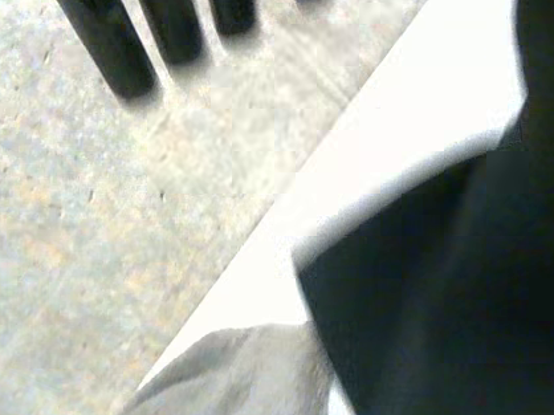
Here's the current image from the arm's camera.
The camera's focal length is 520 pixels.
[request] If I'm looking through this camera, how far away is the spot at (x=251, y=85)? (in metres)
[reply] 0.548 m
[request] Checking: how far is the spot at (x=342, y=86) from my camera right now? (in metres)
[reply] 0.583 m
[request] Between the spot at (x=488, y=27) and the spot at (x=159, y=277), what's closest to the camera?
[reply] The spot at (x=488, y=27)
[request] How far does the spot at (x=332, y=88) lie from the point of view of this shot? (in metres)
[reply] 0.579 m
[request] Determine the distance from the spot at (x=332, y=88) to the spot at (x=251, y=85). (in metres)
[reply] 0.095 m
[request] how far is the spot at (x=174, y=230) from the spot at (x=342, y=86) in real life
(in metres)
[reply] 0.243 m
